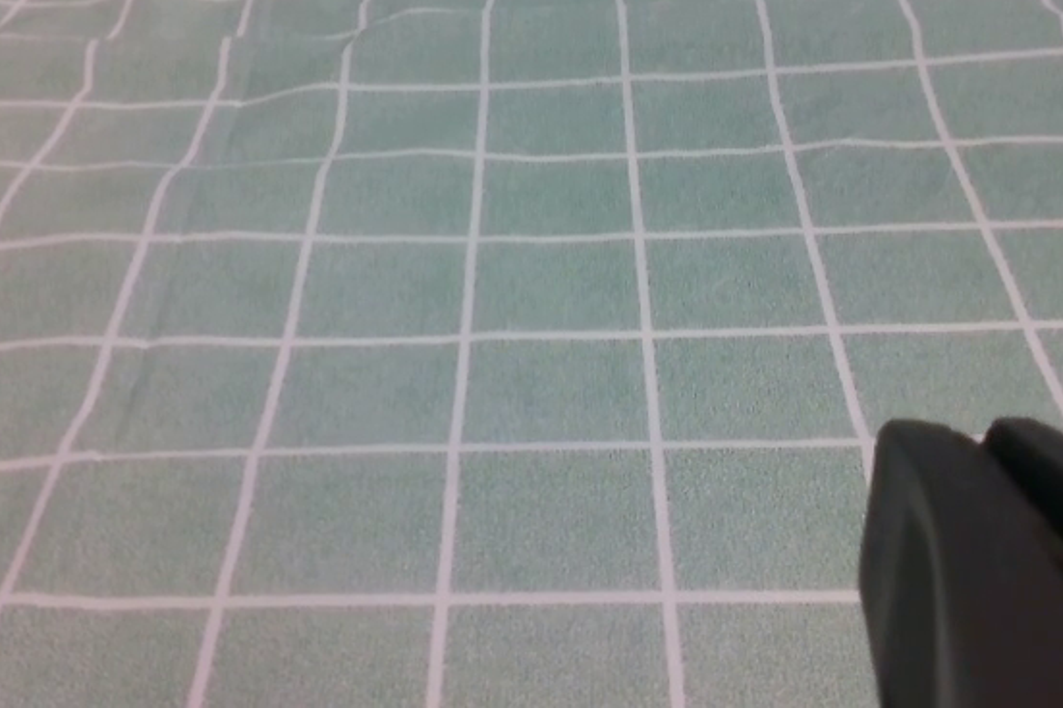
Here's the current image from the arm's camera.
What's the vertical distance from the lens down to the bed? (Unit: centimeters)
22.3 centimeters
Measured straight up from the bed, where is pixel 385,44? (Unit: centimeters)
0.0 centimeters
